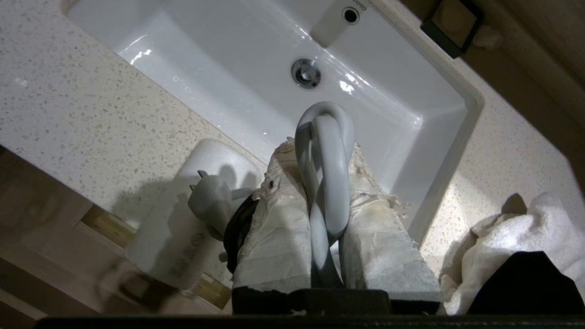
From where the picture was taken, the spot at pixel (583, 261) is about 0.389 m away.
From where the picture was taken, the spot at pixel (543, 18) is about 0.430 m away.
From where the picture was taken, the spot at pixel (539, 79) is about 0.487 m away.
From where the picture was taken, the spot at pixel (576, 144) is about 0.498 m away.
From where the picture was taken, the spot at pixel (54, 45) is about 0.292 m away.
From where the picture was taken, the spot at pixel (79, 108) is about 0.289 m away.
